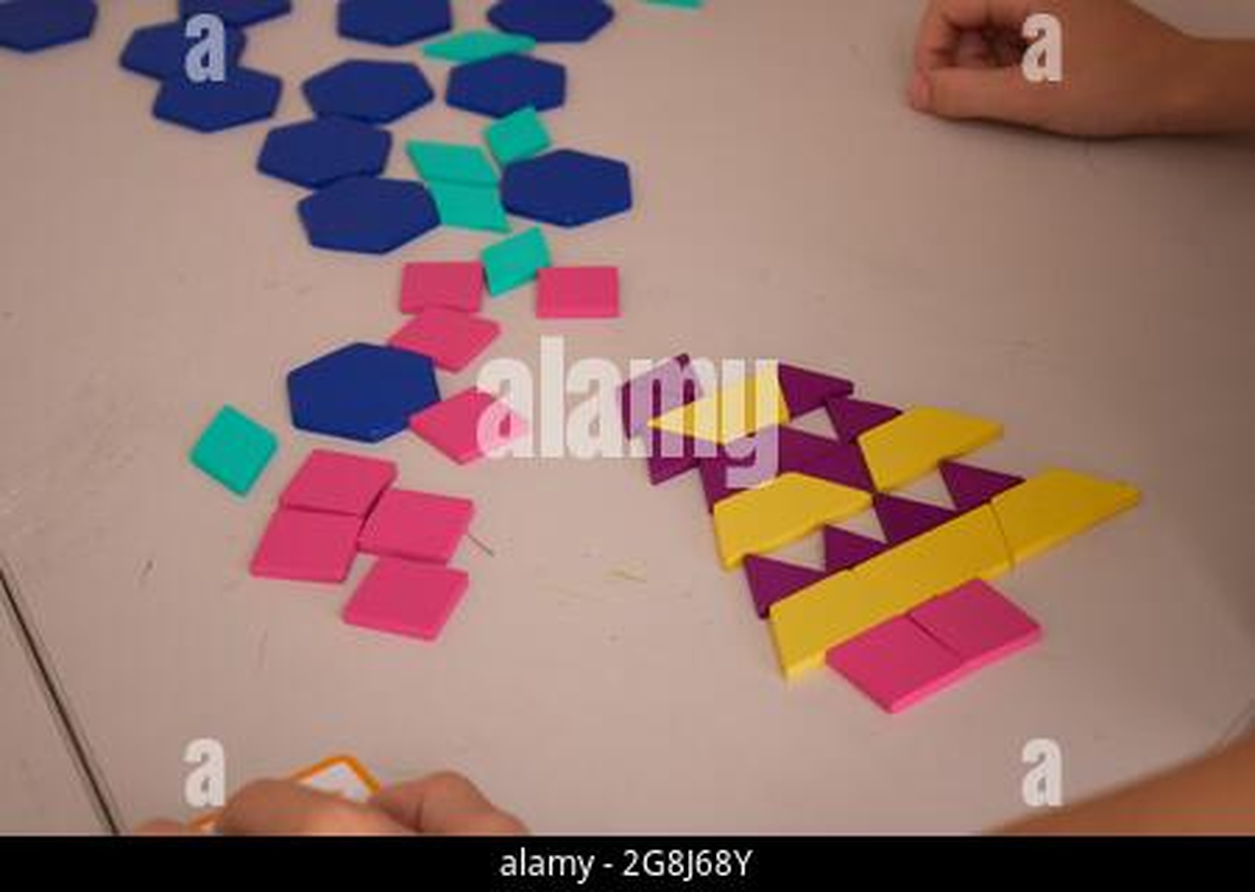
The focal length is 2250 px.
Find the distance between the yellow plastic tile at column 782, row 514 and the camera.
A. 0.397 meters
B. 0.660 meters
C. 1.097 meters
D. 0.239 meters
B.
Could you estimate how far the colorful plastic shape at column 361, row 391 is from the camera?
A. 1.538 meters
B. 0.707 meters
B.
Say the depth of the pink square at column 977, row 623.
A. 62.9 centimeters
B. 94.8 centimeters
A.
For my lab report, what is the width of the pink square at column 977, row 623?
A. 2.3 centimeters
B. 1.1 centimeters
A.
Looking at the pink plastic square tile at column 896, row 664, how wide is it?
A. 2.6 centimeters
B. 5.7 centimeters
A.
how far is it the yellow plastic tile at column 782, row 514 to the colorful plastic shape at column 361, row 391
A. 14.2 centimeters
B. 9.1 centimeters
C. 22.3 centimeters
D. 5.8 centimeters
A.
